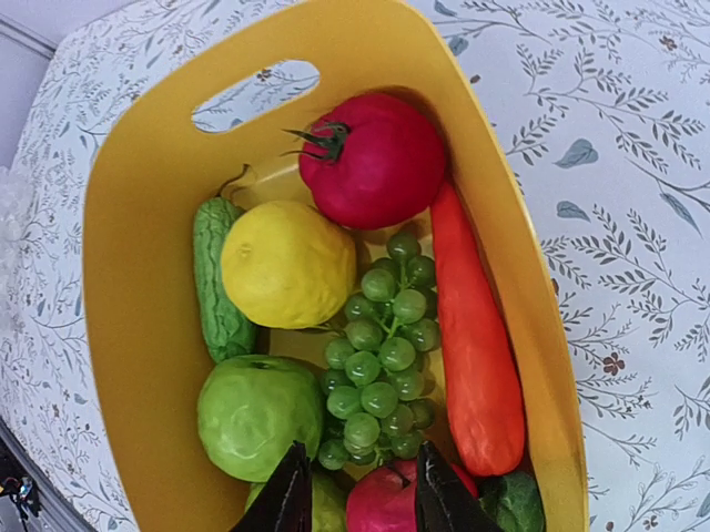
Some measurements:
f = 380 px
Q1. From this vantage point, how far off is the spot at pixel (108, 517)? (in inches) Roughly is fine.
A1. 12 in

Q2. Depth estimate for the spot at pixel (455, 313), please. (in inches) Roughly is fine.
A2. 7 in

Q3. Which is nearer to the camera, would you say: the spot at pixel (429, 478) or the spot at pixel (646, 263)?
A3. the spot at pixel (429, 478)

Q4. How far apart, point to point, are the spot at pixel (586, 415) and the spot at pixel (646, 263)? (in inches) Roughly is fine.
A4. 4 in

